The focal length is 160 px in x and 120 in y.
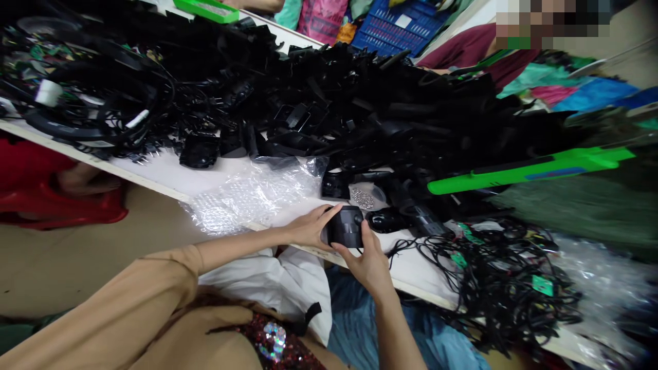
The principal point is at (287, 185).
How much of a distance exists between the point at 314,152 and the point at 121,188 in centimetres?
106.4

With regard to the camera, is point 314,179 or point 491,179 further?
point 314,179

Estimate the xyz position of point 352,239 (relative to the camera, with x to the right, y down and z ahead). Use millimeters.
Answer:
(123, 137, 306)

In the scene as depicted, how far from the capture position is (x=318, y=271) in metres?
0.457

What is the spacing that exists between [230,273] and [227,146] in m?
0.432

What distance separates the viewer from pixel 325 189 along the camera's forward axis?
43.2cm

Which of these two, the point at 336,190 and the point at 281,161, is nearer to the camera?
the point at 281,161

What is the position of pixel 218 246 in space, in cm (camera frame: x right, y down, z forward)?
(-11.6, 13.6, 26.9)

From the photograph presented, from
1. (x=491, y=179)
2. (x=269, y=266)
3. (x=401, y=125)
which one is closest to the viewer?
(x=491, y=179)

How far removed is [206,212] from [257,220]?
10.7 cm

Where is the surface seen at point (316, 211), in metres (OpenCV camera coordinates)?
(0.062, 0.077, 0.356)

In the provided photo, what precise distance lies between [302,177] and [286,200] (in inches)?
3.62

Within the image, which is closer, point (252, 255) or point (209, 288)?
point (209, 288)

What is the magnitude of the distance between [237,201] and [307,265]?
331 mm

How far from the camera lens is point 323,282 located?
441 millimetres

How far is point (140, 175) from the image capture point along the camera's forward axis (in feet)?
1.155

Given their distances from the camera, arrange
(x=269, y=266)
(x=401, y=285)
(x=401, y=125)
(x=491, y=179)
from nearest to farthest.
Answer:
(x=491, y=179)
(x=401, y=285)
(x=401, y=125)
(x=269, y=266)

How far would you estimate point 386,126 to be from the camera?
0.424 metres

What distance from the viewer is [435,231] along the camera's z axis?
39.3cm

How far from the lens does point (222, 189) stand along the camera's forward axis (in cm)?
37.2

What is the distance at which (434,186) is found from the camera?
12.35 inches

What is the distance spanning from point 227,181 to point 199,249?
7.47 inches

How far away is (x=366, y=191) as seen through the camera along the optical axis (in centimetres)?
45.7
